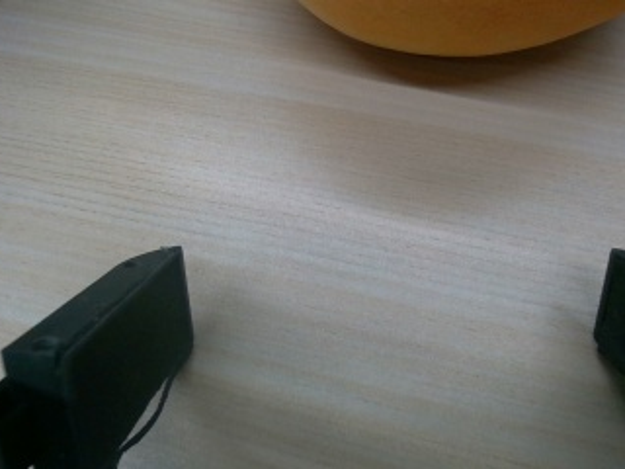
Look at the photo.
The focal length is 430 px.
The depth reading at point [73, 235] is 12 centimetres.
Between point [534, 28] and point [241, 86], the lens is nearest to point [534, 28].
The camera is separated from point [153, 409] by 10 centimetres.
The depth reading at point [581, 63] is 13 centimetres.
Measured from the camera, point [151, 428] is 9 centimetres away.
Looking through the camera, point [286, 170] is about 12 centimetres away.
